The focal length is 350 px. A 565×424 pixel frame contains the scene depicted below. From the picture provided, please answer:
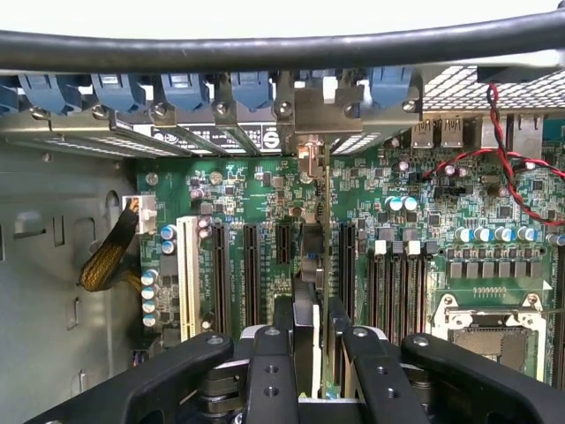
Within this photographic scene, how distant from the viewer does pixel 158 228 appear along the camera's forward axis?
0.745 feet

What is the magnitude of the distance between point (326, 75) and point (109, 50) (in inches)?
2.47

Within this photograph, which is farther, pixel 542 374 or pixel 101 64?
pixel 542 374

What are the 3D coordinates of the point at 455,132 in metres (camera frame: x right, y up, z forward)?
(0.103, 0.049, 0.204)

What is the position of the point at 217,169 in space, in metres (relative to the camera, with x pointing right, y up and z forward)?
(-0.042, 0.030, 0.225)

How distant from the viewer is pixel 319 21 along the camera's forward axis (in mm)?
70

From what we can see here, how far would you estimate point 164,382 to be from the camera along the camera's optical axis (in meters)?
0.084

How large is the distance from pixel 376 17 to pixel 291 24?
17 mm

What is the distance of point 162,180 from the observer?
0.225 meters

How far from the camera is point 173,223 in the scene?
0.227m

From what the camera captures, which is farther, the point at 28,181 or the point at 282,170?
the point at 282,170

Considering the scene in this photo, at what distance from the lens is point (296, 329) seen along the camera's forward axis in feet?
0.401

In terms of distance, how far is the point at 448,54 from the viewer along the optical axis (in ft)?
0.235

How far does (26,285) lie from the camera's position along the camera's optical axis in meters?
0.141

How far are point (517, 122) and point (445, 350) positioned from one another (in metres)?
0.154

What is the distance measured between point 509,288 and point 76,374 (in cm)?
26.2

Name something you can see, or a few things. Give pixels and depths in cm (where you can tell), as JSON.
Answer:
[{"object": "open CPU socket", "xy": [485, 322], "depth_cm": 22.8}, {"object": "gpu", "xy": [312, 266]}]

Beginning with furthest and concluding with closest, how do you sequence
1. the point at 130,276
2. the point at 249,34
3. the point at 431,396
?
the point at 130,276
the point at 431,396
the point at 249,34
